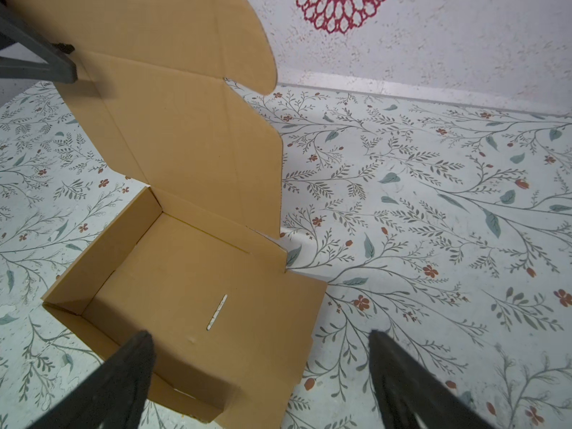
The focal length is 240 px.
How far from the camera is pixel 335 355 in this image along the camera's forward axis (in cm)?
25.4

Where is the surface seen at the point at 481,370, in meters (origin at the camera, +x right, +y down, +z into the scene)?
(0.186, 0.140, 0.254)

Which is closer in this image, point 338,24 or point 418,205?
point 418,205

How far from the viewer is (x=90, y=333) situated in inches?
9.24

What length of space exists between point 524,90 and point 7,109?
106.2cm

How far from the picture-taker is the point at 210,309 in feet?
0.890

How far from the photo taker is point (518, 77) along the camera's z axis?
46.6cm

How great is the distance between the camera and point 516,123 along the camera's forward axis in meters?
0.444

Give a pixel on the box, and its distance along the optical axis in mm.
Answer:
[181, 148], 187 mm

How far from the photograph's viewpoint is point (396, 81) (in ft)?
1.687

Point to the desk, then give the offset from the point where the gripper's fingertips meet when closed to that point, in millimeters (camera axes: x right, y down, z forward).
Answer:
(442, 186), offset (232, -87, 276)

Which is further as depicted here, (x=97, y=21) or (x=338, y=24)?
(x=338, y=24)

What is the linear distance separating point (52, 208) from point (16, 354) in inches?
7.66

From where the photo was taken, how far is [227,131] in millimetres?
154

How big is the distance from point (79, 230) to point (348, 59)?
0.563 m

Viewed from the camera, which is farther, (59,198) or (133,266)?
(59,198)

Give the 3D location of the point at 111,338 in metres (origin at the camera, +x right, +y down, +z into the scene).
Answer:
(-0.194, 0.128, 0.249)

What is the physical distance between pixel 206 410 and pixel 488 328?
292mm

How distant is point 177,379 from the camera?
0.771 feet
